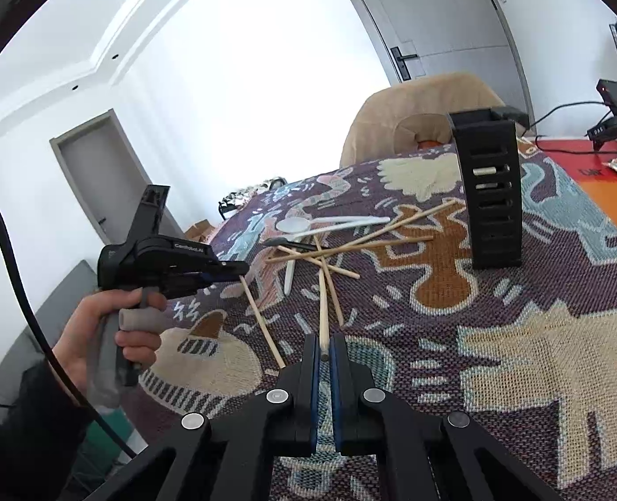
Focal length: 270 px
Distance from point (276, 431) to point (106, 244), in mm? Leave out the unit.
2728
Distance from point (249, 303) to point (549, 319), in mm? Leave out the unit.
295
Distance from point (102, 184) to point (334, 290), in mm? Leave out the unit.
2849
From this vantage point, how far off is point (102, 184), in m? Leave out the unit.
2.080
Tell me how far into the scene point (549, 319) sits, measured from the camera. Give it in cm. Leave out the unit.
12.8
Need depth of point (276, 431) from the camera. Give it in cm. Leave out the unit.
6.2
